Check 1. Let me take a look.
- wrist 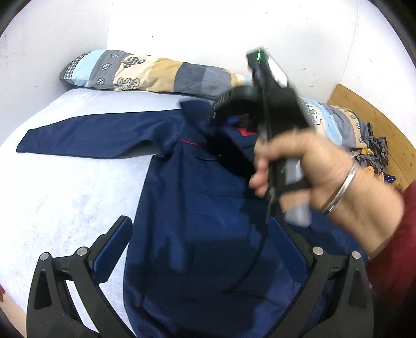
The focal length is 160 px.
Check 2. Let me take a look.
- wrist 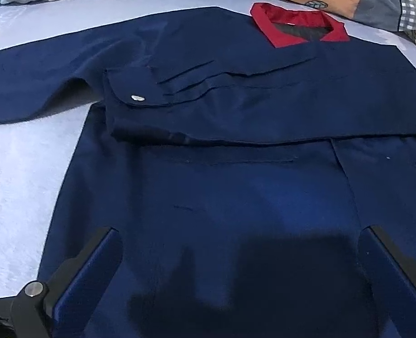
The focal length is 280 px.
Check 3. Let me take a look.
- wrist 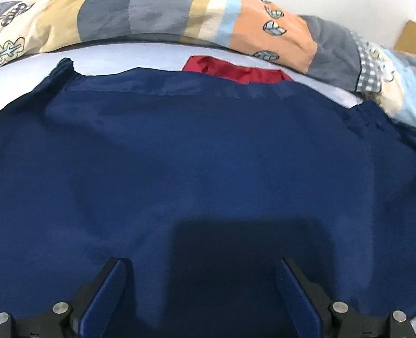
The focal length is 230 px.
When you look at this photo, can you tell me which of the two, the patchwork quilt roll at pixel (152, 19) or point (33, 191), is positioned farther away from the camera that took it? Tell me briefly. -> The patchwork quilt roll at pixel (152, 19) lies farther out.
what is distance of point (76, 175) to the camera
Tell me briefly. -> About 5.4 inches.
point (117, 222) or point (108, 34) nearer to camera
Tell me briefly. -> Point (117, 222) is in front.
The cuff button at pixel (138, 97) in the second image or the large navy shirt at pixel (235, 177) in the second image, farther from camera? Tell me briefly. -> The cuff button lies farther out.
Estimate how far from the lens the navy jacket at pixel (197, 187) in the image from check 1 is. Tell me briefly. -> Approximately 10.6 inches.
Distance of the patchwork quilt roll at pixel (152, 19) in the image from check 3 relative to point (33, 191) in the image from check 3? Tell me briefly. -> Around 14.3 inches, point to point.
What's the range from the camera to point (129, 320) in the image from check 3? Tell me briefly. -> Its depth is about 3.4 inches.
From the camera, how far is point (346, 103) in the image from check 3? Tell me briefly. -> The camera is 14.5 inches from point (346, 103) in the image from check 3.
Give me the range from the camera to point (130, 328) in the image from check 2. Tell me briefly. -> It's about 6.3 inches away.
